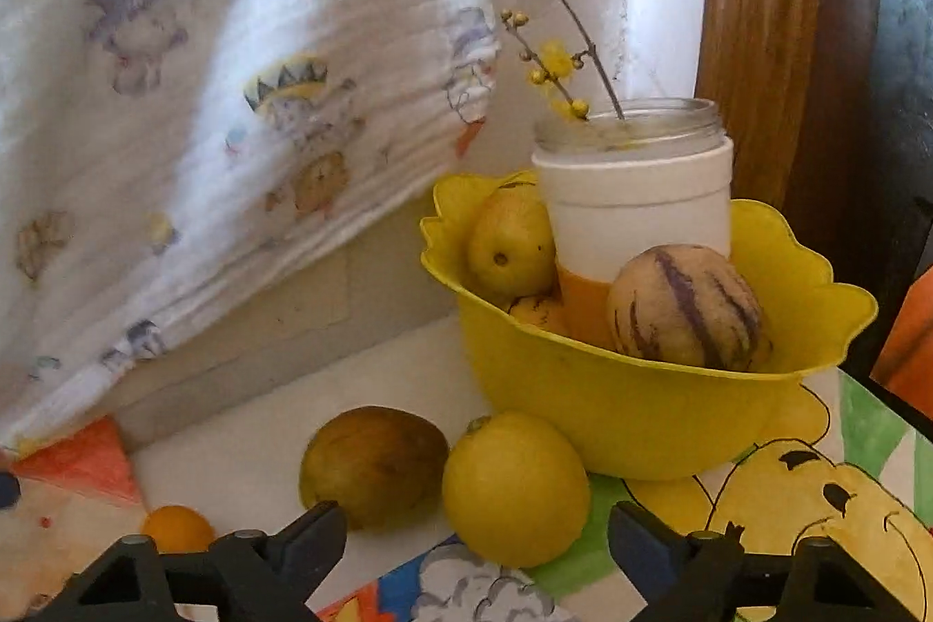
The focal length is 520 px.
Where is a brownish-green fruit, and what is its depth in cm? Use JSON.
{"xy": [377, 462], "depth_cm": 18.7}
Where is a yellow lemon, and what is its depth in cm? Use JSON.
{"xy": [515, 487], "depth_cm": 17.3}
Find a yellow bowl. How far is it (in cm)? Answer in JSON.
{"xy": [637, 419], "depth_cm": 17.8}
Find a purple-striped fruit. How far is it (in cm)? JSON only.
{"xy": [680, 304], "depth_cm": 14.3}
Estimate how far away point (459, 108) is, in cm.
23.2
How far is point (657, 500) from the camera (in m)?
0.226
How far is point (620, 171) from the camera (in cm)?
16.4
